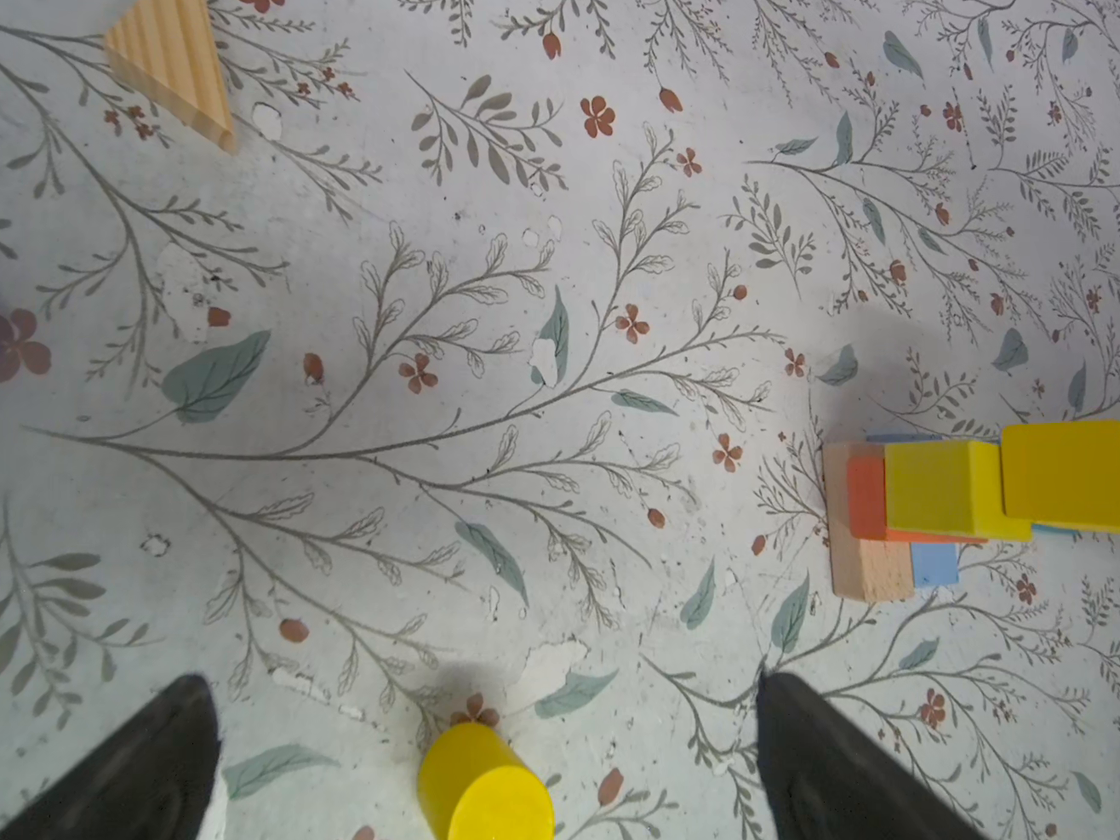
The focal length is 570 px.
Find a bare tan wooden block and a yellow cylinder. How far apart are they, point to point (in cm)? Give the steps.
Bare tan wooden block: at (157, 42), depth ≈ 16.2 cm
Yellow cylinder: at (486, 802), depth ≈ 14.8 cm
Difference across the image ≈ 21.2 cm
Depth difference = 16.2 - 14.8 = 1.4 cm
Straight-line distance = sqrt(difference across the image^2 + depth difference^2) = sqrt(21.2^2 + 1.4^2) = 21.2 cm
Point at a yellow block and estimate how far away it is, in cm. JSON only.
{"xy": [1088, 472], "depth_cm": 17.4}
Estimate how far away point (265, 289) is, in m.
0.176
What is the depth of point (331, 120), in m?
0.191
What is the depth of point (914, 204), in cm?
29.8
